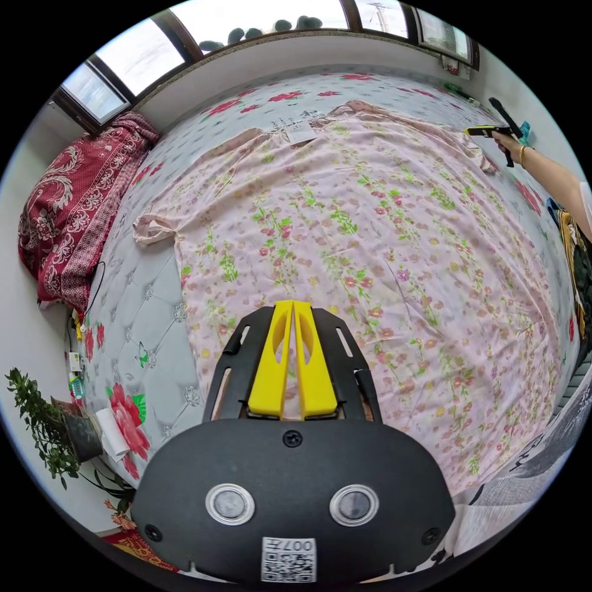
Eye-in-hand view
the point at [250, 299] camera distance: 21 cm
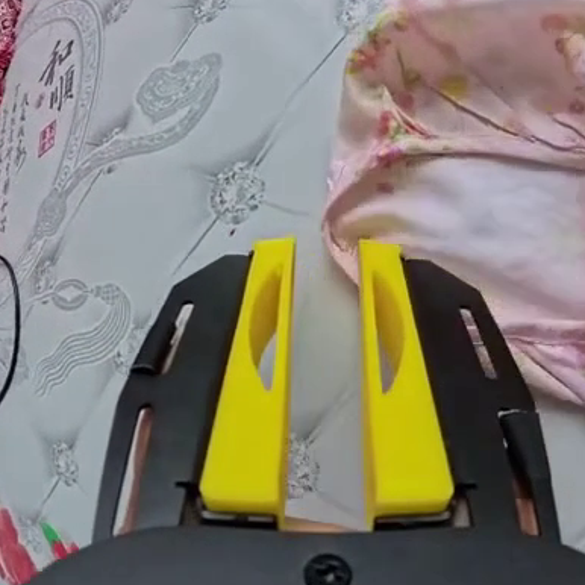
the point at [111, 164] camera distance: 25 cm
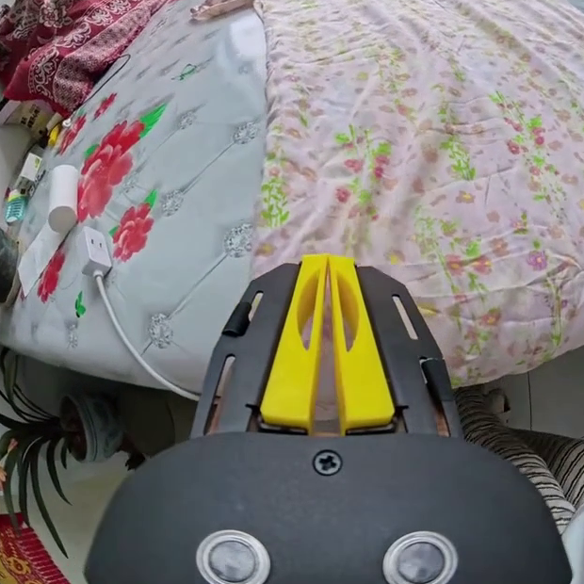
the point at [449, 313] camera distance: 16 cm
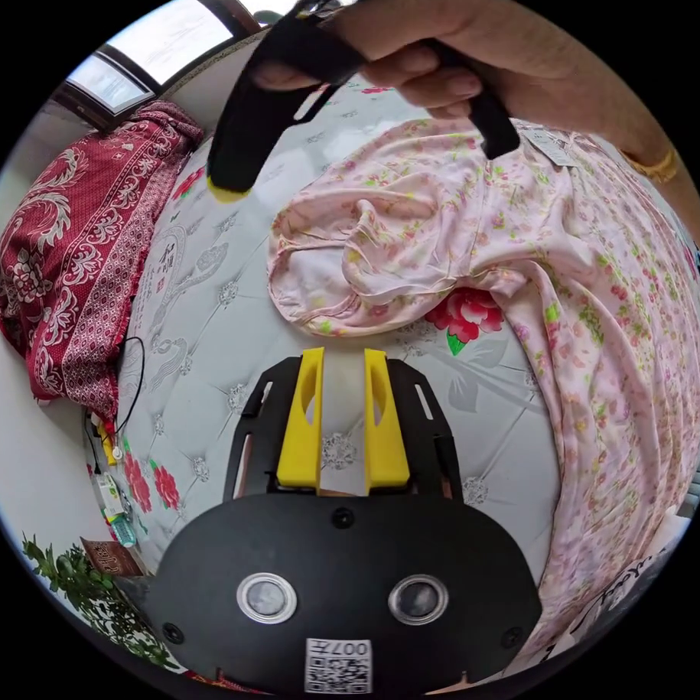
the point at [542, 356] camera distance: 12 cm
